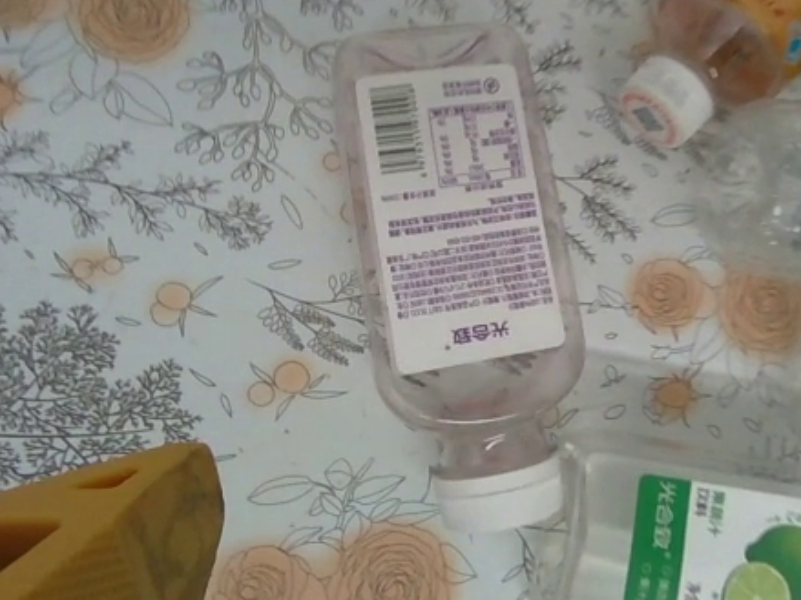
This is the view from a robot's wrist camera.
- Gripper needs to go left or right to reach the white label at pixel (460, 237)?
- Left.
- How far to the left or right of where the gripper is pointing is the lime-label bottle at pixel (716, 564)?
- Right: 61 millimeters.
- End effector frame, image vertical: up or down toward the lime-label bottle at pixel (716, 564)?
- Down.
- How far does the hand need to go straight ahead to be even with the white label at pixel (460, 237)?
- 128 millimeters.
